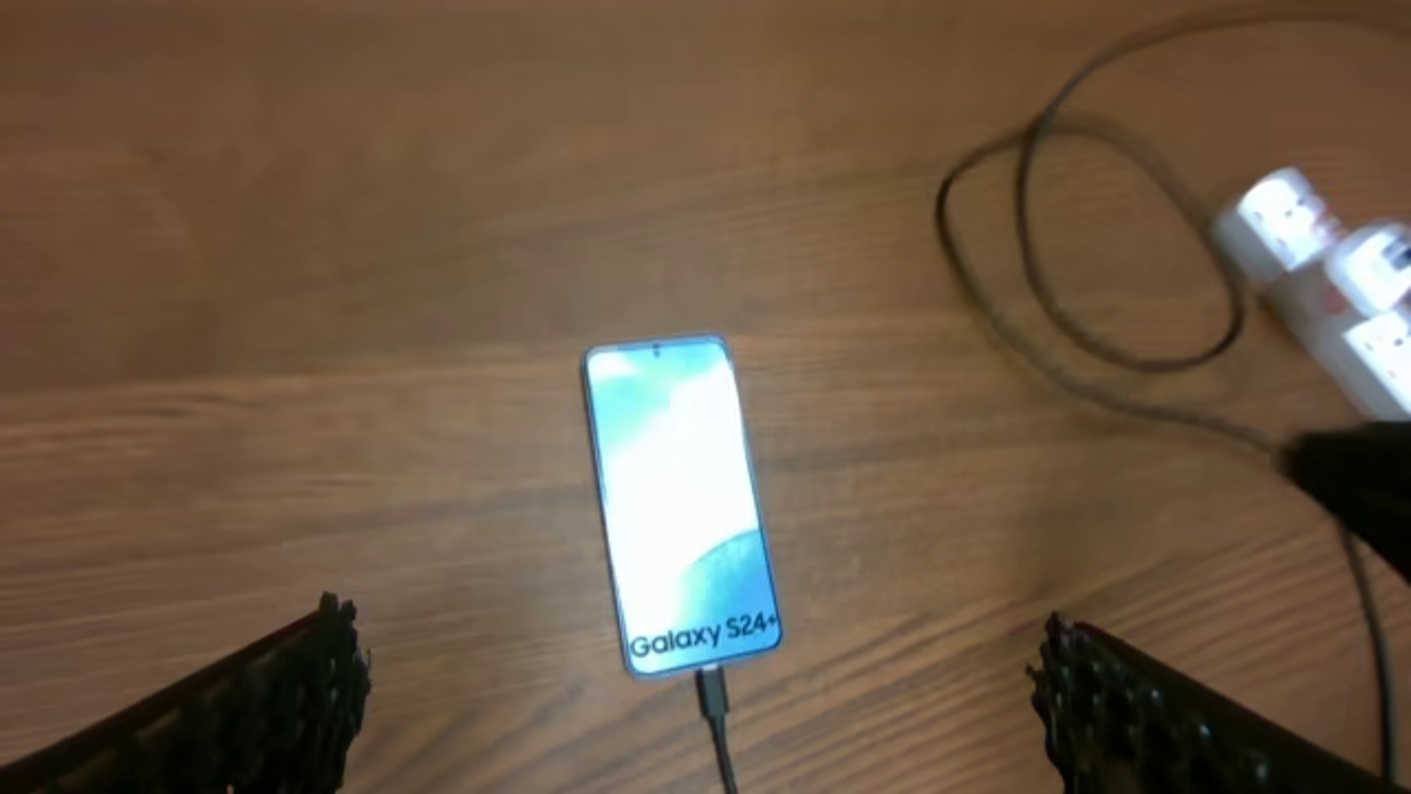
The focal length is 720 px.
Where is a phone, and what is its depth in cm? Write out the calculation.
Pixel: (684, 521)
Edges: (651, 339), (707, 665)
Size in pixels = √((707 - 651)² + (665 - 339)²) = 331 px
Actual size ≈ 15.9 cm
Depth = focal length · actual size / size in pixels = 720 · 15.9 / 331 = 34.6 cm
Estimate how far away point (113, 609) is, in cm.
28.9
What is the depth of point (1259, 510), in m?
0.433
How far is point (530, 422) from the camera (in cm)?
34.8
